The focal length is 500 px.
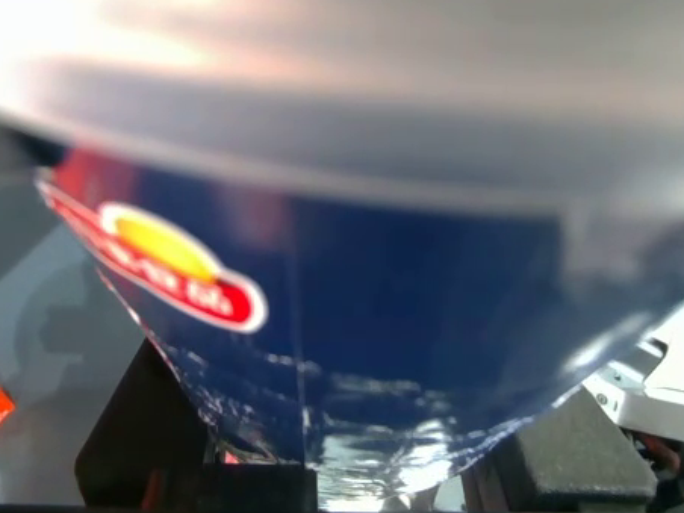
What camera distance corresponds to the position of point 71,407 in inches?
9.44

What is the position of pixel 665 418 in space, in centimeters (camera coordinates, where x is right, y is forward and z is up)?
(19.8, 32.8, -10.0)

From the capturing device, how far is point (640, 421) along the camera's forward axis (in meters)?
0.331

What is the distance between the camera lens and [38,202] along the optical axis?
0.284 metres

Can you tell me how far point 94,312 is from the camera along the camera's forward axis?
0.264 metres

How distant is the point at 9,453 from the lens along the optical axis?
0.733 feet

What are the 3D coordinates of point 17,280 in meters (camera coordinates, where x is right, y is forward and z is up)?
(-0.179, 0.260, -0.013)

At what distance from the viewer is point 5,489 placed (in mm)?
217

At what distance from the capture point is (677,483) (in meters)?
0.288

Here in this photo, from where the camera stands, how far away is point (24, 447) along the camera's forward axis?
227mm

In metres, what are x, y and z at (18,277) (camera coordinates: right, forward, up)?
(-0.179, 0.261, -0.012)

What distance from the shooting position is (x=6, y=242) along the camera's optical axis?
0.268 meters
